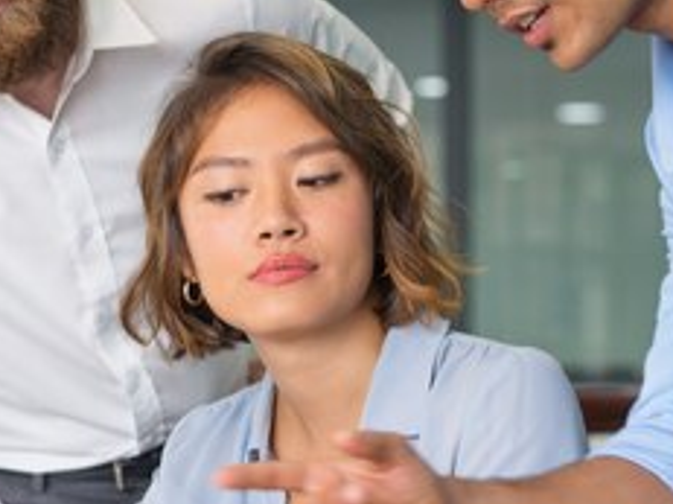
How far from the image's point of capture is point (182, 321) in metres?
2.20

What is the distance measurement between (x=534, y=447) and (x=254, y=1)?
2.78 ft

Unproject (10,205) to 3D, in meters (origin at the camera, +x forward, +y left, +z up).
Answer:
(2.47, 0.34, 0.05)

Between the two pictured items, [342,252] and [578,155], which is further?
[578,155]

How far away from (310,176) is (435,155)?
6.83 m

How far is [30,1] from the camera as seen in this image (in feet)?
7.50

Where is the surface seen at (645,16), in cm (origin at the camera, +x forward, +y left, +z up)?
(177, -23, 18)

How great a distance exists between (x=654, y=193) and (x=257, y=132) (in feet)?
21.8

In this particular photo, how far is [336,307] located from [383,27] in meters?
7.04

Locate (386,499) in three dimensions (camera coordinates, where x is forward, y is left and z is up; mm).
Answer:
(1579, -33, -165)

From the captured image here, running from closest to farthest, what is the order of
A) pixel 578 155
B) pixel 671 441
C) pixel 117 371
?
pixel 671 441, pixel 117 371, pixel 578 155

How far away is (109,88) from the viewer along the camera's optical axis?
2.49 metres

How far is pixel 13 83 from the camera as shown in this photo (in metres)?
2.36

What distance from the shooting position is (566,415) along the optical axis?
194 cm

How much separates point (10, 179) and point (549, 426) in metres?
0.79

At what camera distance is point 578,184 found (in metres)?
8.74

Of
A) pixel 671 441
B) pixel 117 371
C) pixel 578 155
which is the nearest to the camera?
pixel 671 441

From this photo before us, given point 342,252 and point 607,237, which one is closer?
point 342,252

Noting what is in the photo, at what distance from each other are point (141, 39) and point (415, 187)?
49 cm

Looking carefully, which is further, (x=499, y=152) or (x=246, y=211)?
(x=499, y=152)

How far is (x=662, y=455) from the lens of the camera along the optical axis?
1.85m

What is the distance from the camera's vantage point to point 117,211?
8.12 feet

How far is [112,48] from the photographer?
8.13 feet
